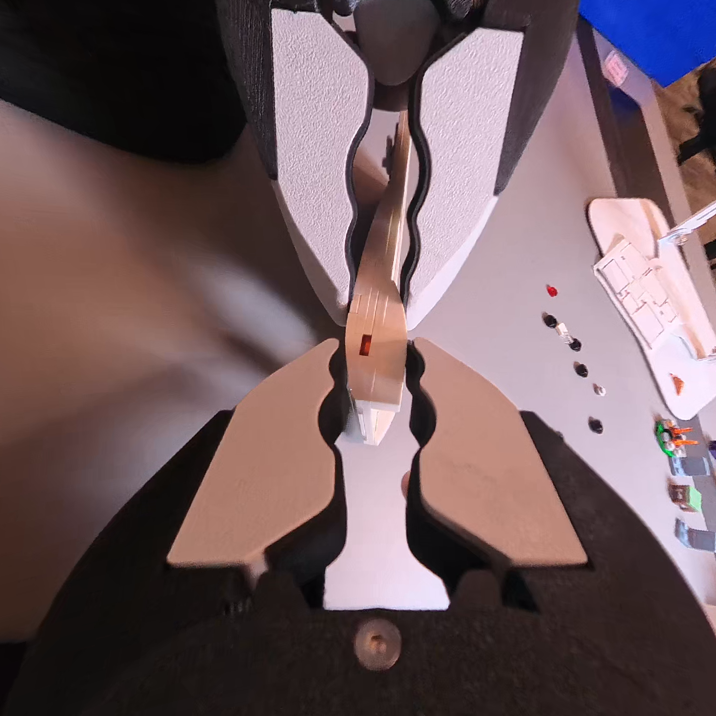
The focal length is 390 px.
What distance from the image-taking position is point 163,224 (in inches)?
6.95

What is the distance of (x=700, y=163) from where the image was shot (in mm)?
2863

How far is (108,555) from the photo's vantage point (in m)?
0.065

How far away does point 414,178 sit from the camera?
0.251 metres

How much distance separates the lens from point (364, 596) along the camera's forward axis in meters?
0.168

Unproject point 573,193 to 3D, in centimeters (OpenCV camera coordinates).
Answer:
(20.7, -15.5, 36.5)

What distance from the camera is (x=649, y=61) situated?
552 millimetres

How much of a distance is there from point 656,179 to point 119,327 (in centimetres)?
60.5

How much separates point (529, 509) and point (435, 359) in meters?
0.053

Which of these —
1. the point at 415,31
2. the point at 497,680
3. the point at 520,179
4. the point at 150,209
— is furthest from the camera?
the point at 520,179

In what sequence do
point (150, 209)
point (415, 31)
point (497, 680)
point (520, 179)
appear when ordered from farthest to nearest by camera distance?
point (520, 179) > point (150, 209) > point (415, 31) > point (497, 680)

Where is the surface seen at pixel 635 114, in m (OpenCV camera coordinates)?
(0.368, -0.319, 0.504)

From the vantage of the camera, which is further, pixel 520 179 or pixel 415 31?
pixel 520 179

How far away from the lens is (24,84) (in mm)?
156

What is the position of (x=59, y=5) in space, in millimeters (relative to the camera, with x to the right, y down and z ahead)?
(-115, -136, 162)

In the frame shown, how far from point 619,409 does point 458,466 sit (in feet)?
0.968

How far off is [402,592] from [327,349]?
129 mm

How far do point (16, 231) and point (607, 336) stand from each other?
1.250 feet

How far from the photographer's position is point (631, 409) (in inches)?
12.23

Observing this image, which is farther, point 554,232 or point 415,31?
point 554,232

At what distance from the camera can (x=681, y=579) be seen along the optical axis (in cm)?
5.7

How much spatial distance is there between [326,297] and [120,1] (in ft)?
0.520

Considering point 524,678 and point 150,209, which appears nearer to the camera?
point 524,678
